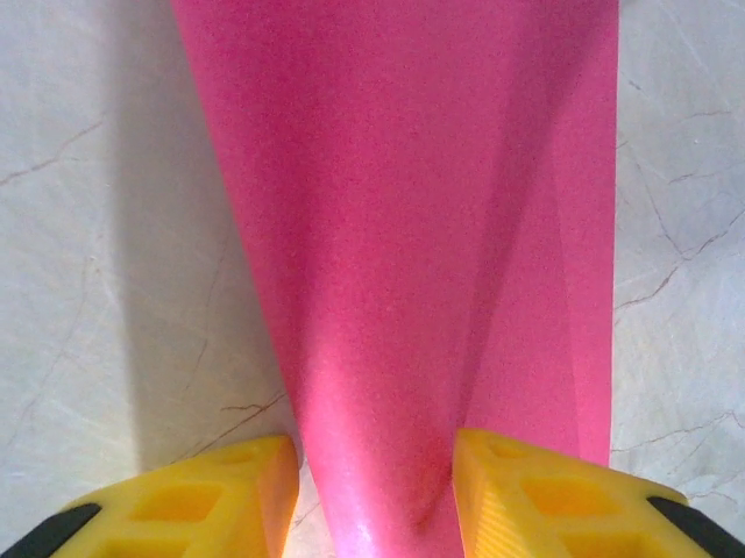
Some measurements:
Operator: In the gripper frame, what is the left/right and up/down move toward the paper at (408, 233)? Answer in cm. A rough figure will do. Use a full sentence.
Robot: Aligning the claw with the paper at (408, 233) in the gripper's frame takes 1 cm right and 4 cm up.
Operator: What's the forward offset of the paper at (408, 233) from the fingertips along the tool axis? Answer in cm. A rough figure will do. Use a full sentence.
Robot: The gripper's remaining advance to be level with the paper at (408, 233) is 2 cm.
